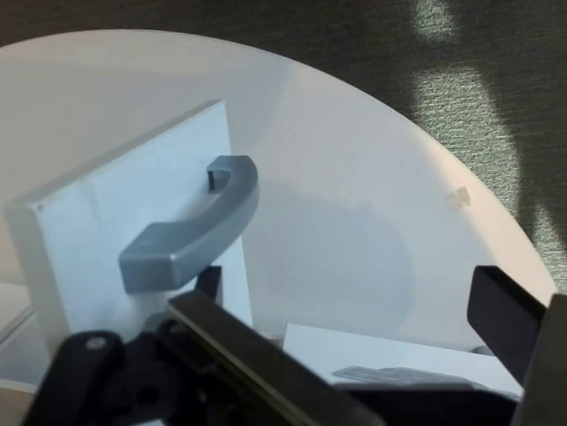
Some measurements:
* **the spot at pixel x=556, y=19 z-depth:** 1033mm.
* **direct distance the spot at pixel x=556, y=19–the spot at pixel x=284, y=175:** 900mm.
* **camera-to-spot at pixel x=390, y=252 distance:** 475mm.
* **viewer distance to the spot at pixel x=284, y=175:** 459mm.
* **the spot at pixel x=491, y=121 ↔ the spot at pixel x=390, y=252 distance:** 794mm.
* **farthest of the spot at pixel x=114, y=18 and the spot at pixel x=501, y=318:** The spot at pixel x=114, y=18.
